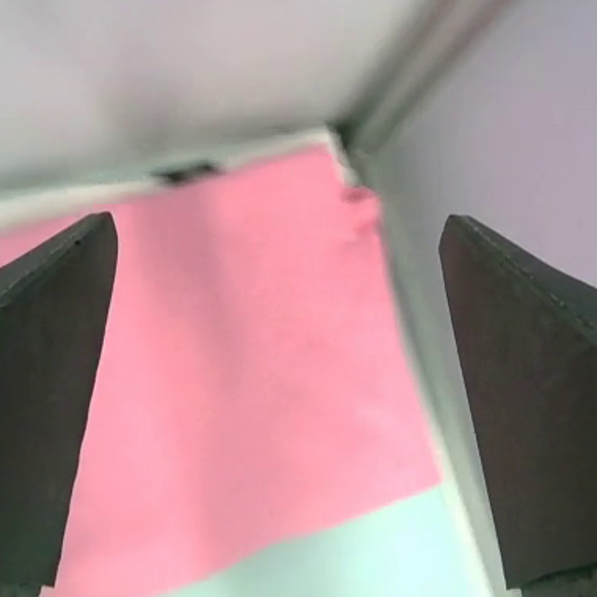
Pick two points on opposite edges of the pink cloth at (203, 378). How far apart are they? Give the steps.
Actual span ≈ 23.8 cm
Endpoints: (151, 196), (252, 550)
Apparent span = √((252 - 151)² + (550 - 196)²) = 368 px
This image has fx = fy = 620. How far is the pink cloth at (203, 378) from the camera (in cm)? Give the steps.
Depth = focal length × actual span / apparent span = 620 × 23.8 / 368 = 40.1 cm
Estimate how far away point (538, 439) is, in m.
0.097
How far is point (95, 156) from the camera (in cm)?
38.7
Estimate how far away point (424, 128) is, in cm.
40.3
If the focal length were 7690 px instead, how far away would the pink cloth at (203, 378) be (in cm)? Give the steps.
Depth = focal length × actual span / apparent span = 7690 × 23.8 / 368 = 497.3 cm
